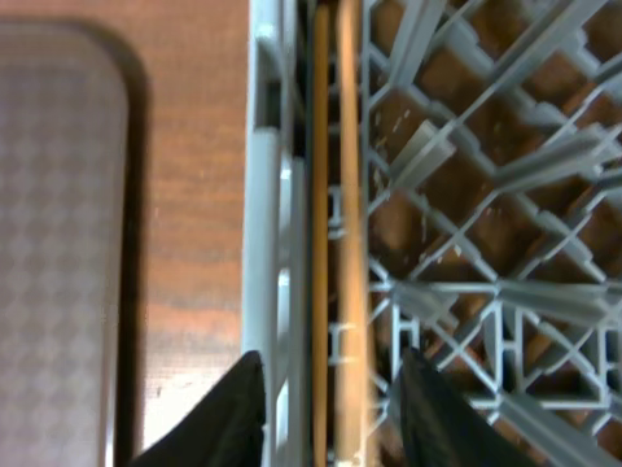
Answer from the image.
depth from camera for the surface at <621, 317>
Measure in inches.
~4.9 in

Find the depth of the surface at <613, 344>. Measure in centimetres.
~19.6 cm

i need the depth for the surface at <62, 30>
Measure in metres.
~0.223 m

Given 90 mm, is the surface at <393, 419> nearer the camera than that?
No

